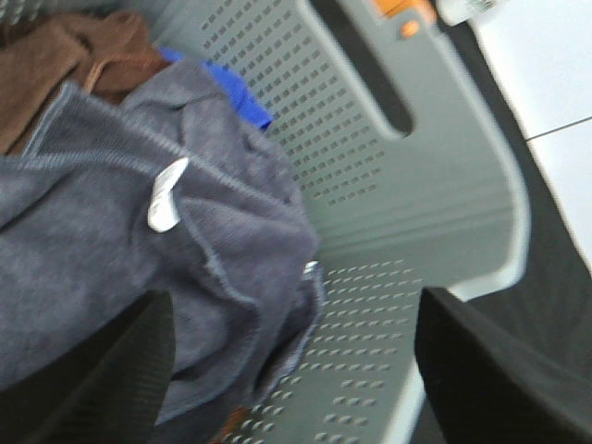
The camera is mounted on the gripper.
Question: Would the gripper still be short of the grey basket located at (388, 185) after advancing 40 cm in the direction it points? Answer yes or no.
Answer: No.

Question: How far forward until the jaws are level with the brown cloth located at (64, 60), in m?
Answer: 0.145 m.

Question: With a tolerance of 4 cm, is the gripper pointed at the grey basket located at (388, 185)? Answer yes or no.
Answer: No.

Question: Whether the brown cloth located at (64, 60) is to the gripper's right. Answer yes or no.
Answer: No.

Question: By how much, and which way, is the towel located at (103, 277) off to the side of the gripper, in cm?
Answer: Left by 9.2 cm.

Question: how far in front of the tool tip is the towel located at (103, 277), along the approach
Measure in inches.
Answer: 3.8 in.

